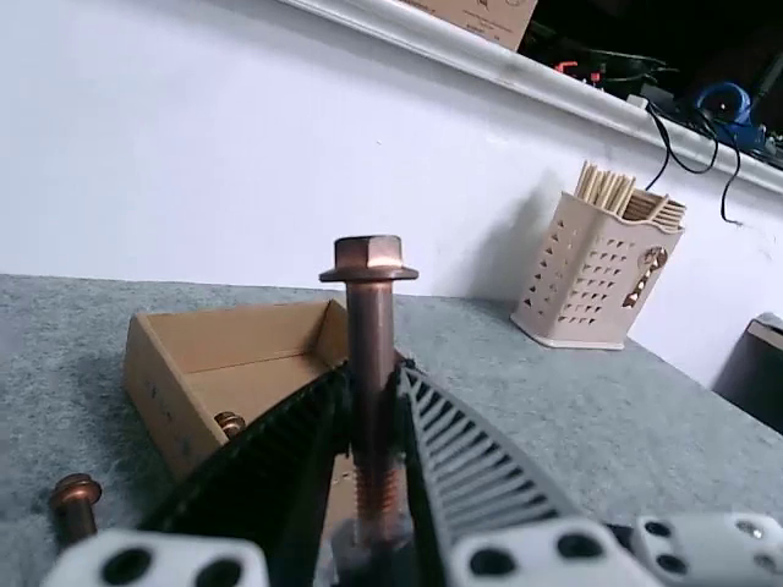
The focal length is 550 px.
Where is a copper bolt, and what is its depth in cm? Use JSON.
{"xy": [75, 494], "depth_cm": 24.9}
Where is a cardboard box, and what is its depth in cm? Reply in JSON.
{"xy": [502, 21], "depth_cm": 53.6}
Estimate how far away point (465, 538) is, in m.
0.07
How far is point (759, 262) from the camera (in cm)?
102.0
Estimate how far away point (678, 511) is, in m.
0.40
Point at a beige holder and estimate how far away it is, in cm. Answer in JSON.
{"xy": [600, 262], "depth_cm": 60.9}
